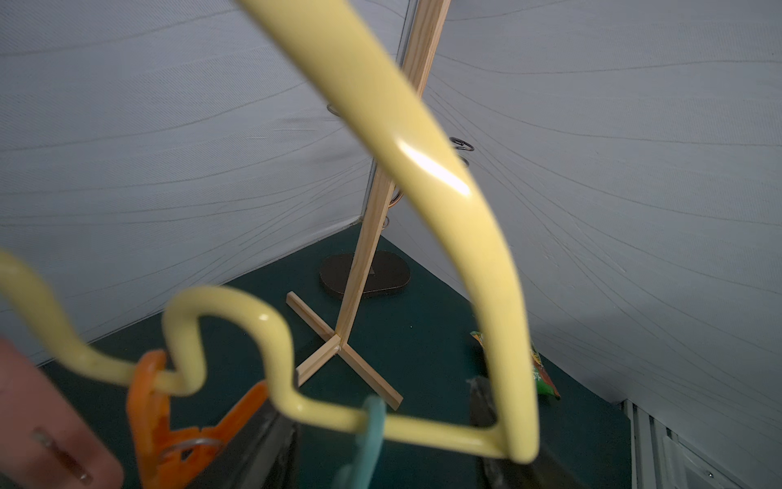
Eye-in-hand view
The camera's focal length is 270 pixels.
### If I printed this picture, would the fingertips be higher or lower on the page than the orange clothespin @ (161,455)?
Higher

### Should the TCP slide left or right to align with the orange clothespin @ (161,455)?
Left

